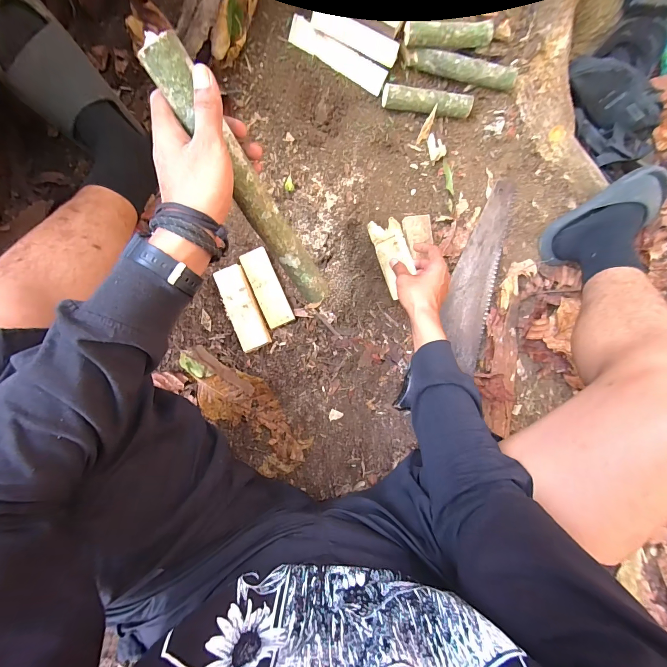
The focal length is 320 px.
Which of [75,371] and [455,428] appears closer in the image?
[75,371]

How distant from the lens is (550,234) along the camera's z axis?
0.70m

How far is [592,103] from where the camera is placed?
715mm

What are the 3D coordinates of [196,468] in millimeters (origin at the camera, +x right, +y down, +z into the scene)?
(-166, 164, 392)

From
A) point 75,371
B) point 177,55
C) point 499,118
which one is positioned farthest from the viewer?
point 499,118

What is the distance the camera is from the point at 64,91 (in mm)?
494

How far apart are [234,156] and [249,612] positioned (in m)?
0.41

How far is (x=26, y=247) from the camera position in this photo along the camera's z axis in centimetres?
36.5

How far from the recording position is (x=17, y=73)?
18.21 inches

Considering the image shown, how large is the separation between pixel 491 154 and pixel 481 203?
0.343 feet

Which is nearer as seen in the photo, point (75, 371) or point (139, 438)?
point (75, 371)

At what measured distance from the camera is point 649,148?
2.445ft

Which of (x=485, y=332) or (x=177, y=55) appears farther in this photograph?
(x=485, y=332)

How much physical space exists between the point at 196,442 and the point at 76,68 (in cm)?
59.6

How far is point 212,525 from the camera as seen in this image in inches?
14.73

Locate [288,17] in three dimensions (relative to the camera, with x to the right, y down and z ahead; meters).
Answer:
(-0.082, -0.573, 0.586)

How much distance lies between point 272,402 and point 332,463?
161 mm

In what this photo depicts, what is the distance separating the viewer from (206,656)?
0.24 meters

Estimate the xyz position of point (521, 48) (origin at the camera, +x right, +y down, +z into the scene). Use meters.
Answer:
(0.356, -0.540, 0.612)

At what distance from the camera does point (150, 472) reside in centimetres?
34.6

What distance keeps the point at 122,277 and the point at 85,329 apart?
46mm

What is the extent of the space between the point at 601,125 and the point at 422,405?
0.80 m

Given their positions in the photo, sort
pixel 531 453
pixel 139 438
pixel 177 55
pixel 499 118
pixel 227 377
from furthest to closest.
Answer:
1. pixel 499 118
2. pixel 227 377
3. pixel 531 453
4. pixel 139 438
5. pixel 177 55
